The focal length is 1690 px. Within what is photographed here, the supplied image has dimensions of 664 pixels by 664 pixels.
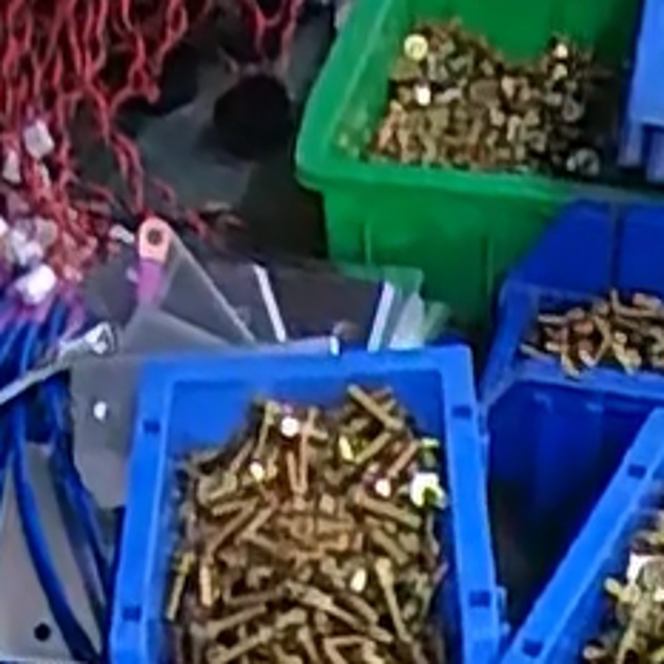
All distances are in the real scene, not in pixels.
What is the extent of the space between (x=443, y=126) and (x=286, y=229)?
0.254 ft

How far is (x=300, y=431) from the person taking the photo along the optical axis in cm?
51.6

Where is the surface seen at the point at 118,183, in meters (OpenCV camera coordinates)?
(-0.091, -0.062, 0.719)

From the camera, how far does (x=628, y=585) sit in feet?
1.544

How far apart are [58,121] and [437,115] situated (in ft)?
0.514

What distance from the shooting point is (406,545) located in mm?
485

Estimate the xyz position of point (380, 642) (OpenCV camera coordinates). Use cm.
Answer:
(1.4, 8.7, 47.1)

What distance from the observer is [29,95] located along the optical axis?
70.6cm

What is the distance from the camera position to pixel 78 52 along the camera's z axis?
28.36 inches

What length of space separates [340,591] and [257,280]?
0.538 feet

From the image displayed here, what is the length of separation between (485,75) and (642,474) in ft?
0.899

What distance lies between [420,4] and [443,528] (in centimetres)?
30.3

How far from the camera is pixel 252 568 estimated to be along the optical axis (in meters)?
0.481

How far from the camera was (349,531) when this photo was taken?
19.18 inches

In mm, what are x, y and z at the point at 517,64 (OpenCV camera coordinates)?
(78, -112, 722)

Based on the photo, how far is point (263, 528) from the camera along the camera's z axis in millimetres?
487

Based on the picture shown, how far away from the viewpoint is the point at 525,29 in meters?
0.721

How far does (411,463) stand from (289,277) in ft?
0.397
